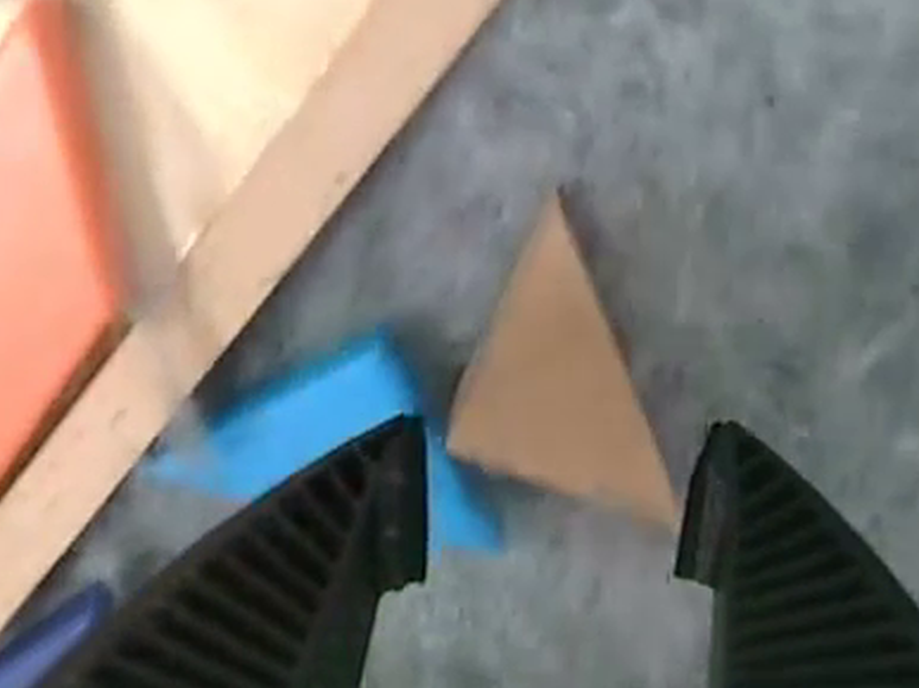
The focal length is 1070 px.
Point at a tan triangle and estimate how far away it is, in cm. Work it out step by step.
Position in the image: (552, 416)
Opposite edges: (450, 424), (621, 358)
Apparent span = sqrt((621 - 450)^2 + (424 - 358)^2) = 183 px
Real span: about 2.3 cm
Distance from the camera = focal length * real span / apparent span = 1070 * 2.3 / 183 = 13.4 cm
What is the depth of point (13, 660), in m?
0.142
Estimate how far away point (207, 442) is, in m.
0.134
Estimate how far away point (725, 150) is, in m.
0.134
